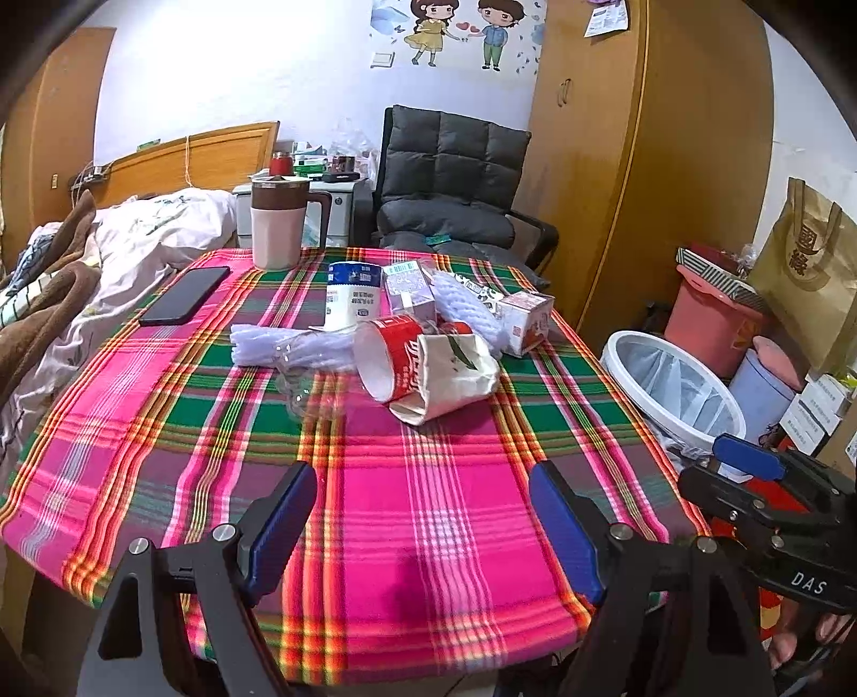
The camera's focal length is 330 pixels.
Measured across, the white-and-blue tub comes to 2 inches.
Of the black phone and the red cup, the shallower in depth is the red cup.
